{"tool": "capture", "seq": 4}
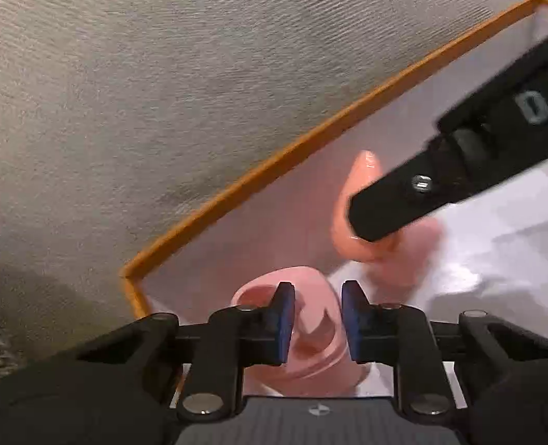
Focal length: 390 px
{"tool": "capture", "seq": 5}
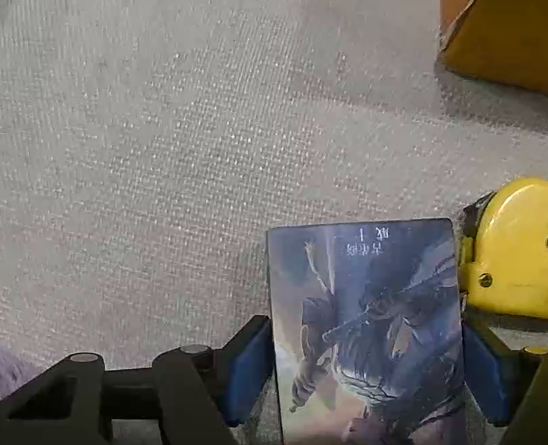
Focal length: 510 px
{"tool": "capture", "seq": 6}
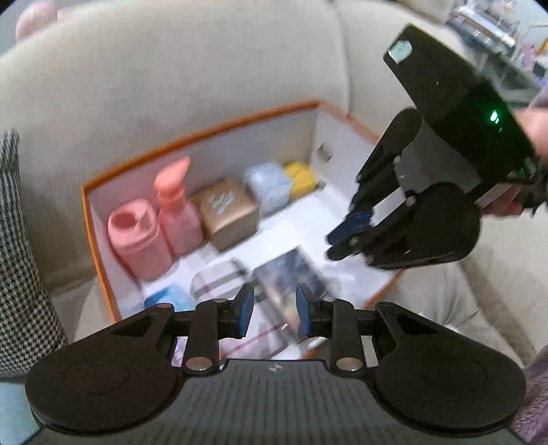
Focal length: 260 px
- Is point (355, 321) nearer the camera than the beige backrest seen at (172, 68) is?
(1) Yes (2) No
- (1)
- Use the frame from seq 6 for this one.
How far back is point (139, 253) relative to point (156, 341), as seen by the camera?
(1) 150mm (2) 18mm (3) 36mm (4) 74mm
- (1)
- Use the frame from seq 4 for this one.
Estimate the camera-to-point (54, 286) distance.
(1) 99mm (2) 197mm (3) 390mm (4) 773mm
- (2)
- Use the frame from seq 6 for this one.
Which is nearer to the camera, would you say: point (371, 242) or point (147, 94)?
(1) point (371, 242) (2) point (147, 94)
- (1)
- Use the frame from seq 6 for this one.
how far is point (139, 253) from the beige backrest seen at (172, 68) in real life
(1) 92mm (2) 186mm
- (2)
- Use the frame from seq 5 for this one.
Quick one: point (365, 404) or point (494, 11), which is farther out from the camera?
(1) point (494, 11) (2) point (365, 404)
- (1)
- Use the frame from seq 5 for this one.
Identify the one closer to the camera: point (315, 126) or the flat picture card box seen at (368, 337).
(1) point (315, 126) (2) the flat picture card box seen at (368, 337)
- (2)
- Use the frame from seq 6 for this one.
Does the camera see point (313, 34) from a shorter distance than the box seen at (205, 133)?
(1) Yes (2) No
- (2)
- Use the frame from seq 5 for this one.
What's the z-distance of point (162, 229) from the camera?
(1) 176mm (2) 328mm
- (1)
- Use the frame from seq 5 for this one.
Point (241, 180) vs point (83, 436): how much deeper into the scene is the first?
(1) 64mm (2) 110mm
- (2)
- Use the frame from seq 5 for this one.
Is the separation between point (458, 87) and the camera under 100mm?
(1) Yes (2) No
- (2)
